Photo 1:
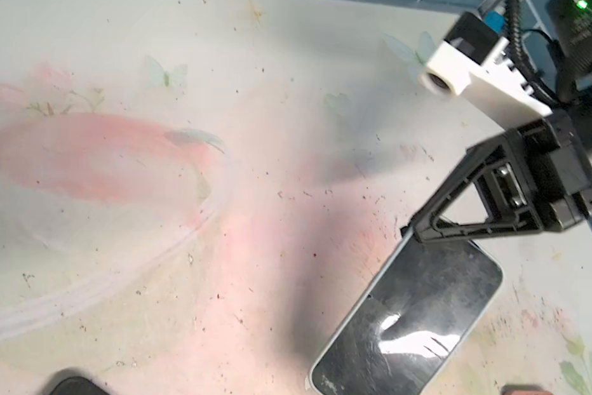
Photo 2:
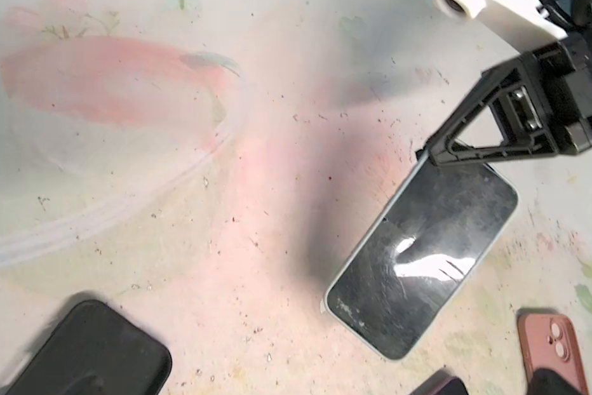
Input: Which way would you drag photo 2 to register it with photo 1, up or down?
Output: Down.
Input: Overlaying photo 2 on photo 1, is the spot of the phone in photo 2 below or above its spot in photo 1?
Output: Above.
